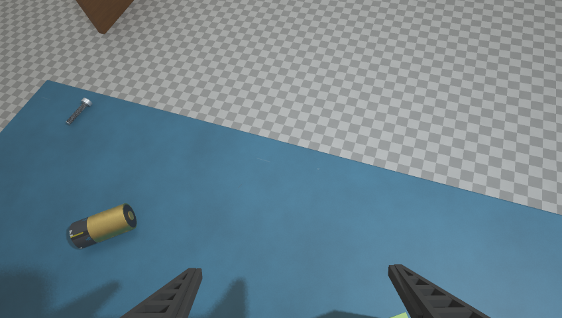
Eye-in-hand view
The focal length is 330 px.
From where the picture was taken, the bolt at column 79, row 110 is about 390 millimeters away.
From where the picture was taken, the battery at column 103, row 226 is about 294 millimeters away.
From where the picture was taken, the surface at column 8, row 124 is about 401 millimeters away.
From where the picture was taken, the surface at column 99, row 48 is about 1685 millimeters away.
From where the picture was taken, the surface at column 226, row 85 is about 1463 millimeters away.
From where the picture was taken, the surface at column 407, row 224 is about 290 millimeters away.
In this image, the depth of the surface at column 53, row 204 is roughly 339 millimeters.
